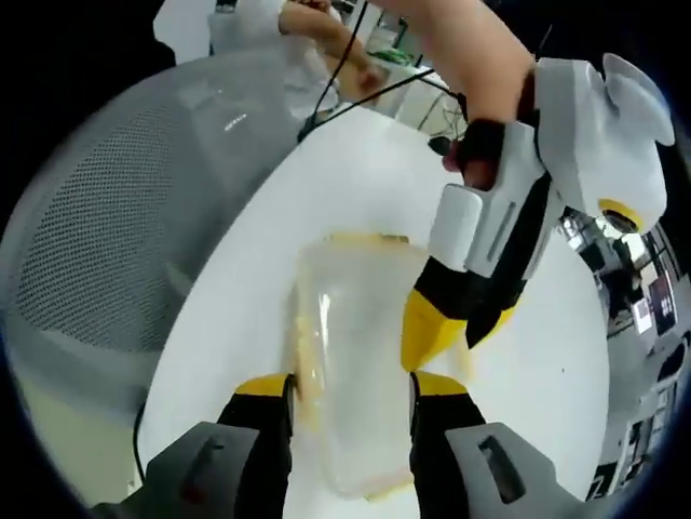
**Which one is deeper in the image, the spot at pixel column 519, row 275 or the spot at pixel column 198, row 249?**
The spot at pixel column 198, row 249 is the farther one.

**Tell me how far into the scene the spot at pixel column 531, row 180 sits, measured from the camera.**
The camera is 6.3 centimeters from the spot at pixel column 531, row 180.

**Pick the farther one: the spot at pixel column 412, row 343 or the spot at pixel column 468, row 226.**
the spot at pixel column 412, row 343

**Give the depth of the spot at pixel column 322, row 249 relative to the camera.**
It's roughly 23.0 centimeters from the lens.

